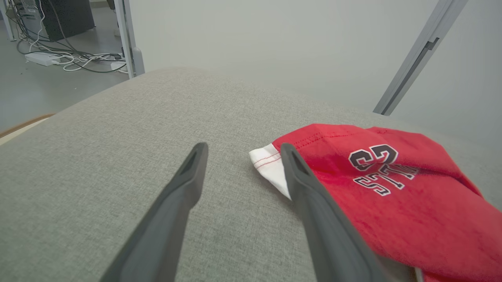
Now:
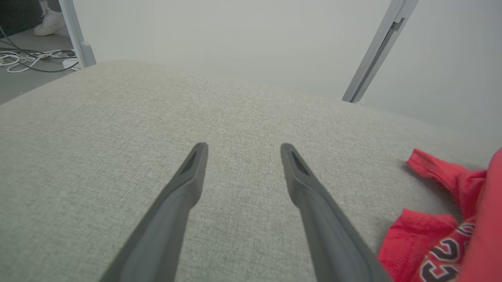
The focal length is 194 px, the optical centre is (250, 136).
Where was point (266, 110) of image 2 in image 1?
[309, 116]
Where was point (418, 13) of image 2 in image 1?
[453, 35]
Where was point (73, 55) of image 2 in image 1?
[120, 59]
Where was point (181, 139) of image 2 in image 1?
[243, 134]
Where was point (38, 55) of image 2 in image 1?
[89, 56]
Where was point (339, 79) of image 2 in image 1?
[370, 93]
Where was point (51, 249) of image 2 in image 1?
hidden
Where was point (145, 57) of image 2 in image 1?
[189, 64]
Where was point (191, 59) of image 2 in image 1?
[230, 68]
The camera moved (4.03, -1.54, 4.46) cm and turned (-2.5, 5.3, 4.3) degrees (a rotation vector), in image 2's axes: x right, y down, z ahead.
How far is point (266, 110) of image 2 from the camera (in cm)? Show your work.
Match in image 1: (309, 116)
Lens distortion: small
Without the rotation = (309, 116) rotated by (2.5, -5.3, -4.3) degrees = (288, 104)
Parallax in x = 288 - 266 = 22 px
Pixels from centre = 288 - 250 = 38 px
Depth = (focal length · move right - pixels from centre · move ahead) / parallax = (194 · 4.03 - 38 · 4.46) / 22 = (781.82 - 169.48) / 22 = 612.34 / 22 = 27.8 cm
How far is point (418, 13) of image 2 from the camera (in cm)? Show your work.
Match in image 1: (453, 35)
Lens distortion: too large to triangulate
Depth by eye ≈ 48.2 cm
